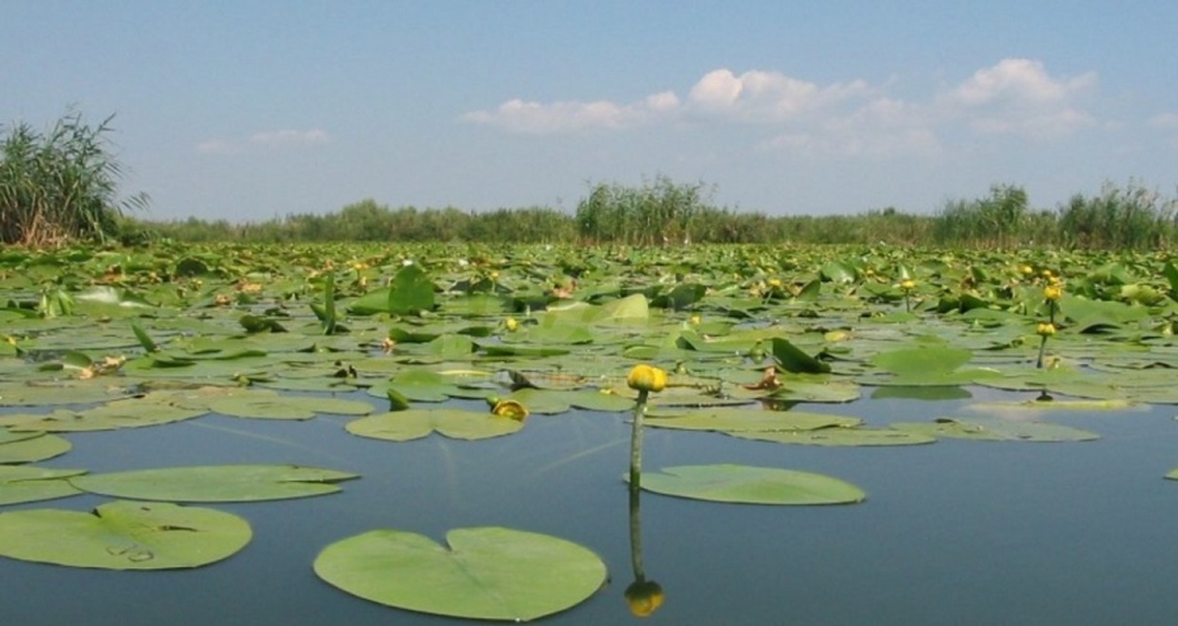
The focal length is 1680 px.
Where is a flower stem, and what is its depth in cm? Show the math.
Location: (638, 441)
Opposite edges: (634, 489), (640, 390)
Size in pixels = sqrt((640 - 634)**2 + (489 - 390)**2) = 99 px
Physical size ~ 11.0 cm
Depth = focal length * physical size / size in pixels = 1680 * 11.0 / 99 = 186.7 cm
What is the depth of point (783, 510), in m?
1.906
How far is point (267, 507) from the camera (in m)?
1.907
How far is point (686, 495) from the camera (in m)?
1.935
